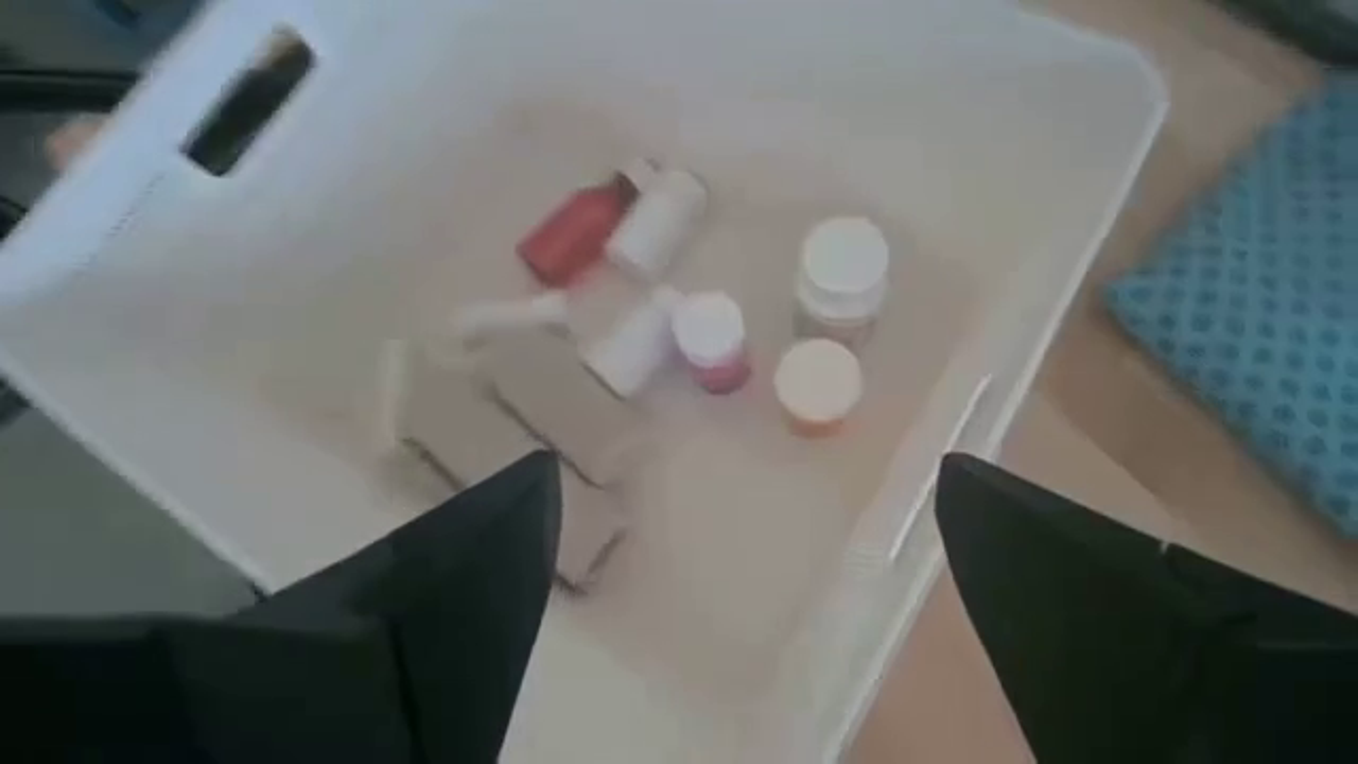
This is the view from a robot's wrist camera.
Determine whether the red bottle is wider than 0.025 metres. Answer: yes
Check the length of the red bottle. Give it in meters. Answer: Probably 0.11 metres.
